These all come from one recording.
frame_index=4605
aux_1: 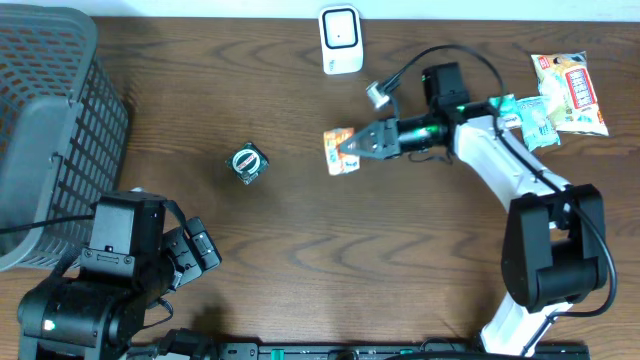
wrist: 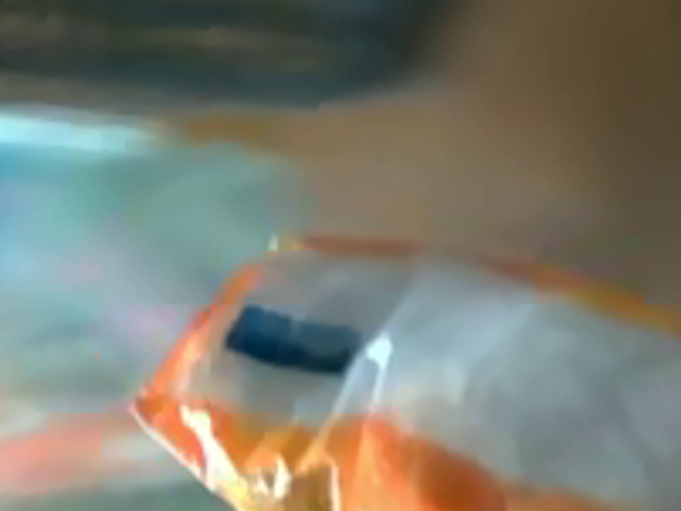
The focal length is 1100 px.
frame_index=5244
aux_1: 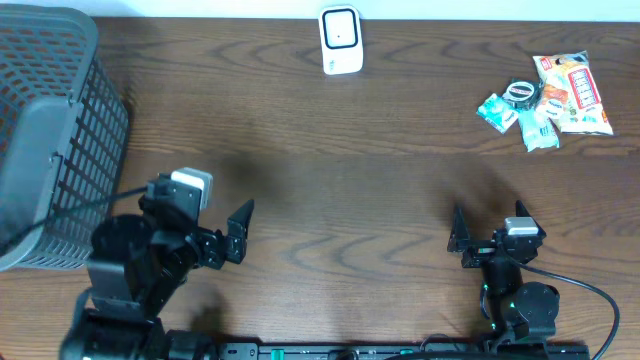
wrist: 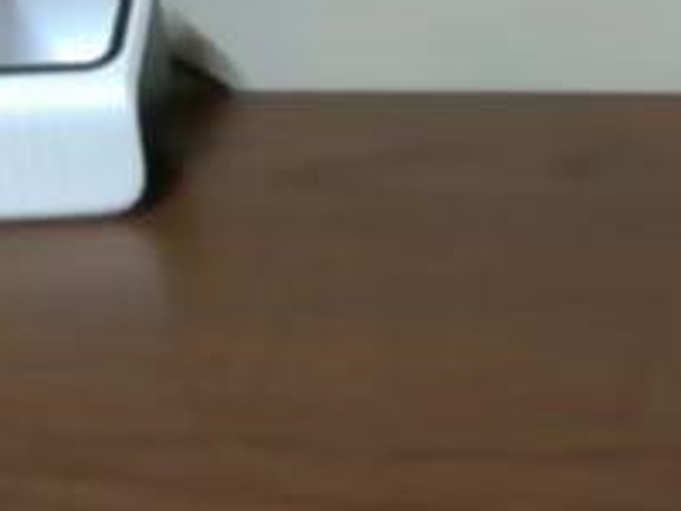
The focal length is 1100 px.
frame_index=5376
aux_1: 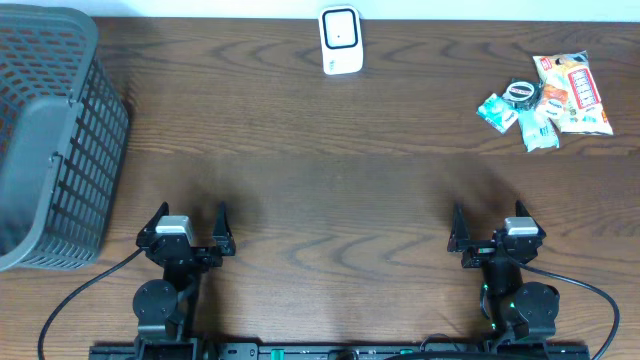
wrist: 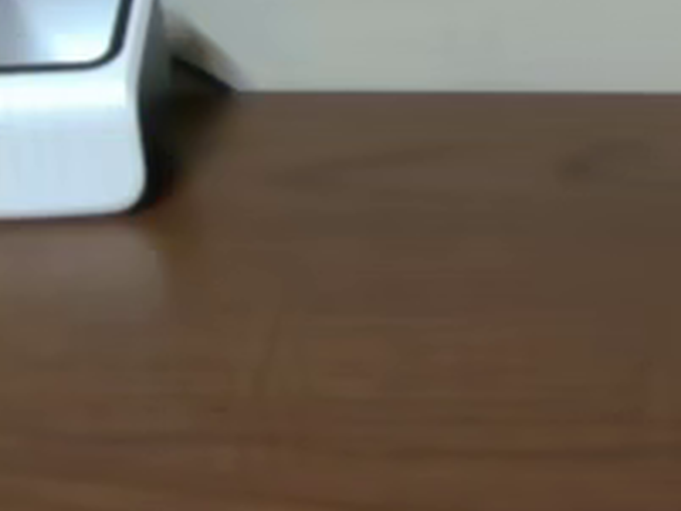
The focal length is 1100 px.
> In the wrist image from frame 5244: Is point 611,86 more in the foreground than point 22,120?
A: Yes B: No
B
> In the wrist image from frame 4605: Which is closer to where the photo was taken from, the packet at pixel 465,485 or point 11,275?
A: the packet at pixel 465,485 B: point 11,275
A
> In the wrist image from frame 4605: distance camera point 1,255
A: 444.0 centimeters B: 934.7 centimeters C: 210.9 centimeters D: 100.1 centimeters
D
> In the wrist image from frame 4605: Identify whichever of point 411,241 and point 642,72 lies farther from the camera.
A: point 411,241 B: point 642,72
A
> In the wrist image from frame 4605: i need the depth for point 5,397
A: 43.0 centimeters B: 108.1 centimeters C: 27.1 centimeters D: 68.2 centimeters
B
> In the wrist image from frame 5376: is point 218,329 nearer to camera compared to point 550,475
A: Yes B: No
B
